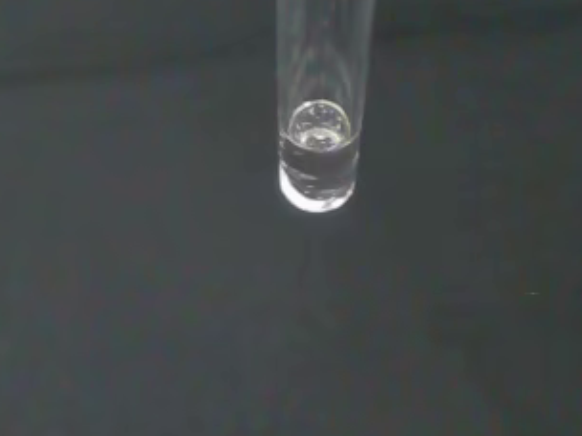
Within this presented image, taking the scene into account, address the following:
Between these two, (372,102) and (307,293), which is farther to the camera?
(372,102)

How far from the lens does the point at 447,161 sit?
1.832 feet

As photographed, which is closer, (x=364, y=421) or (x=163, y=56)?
(x=364, y=421)

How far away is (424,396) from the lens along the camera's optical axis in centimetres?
46.6

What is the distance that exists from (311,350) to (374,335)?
29 millimetres

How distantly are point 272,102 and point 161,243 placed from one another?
10.8 centimetres

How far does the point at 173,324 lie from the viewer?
1.534 ft

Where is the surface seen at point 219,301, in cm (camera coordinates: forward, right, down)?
(48.0, -3.0, 3.4)

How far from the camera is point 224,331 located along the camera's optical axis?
470 mm

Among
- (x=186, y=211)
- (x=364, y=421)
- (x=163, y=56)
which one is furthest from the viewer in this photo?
(x=163, y=56)

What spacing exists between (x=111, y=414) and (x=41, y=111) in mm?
166

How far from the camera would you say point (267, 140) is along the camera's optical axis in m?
0.55

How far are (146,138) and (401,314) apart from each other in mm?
143

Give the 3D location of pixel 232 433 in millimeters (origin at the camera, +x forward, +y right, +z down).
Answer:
(439, -22, 81)

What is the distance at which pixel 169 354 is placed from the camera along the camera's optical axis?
0.46 meters

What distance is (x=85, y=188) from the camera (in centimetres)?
50.9

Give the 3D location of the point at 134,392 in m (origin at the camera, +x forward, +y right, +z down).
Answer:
(0.443, -0.060, 0.067)

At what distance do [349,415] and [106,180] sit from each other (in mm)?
152

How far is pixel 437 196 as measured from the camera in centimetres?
54.2

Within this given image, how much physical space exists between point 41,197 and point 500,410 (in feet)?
0.69

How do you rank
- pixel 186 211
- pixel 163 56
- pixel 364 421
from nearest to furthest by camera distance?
pixel 364 421, pixel 186 211, pixel 163 56

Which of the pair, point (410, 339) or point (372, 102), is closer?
point (410, 339)

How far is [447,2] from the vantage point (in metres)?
0.64
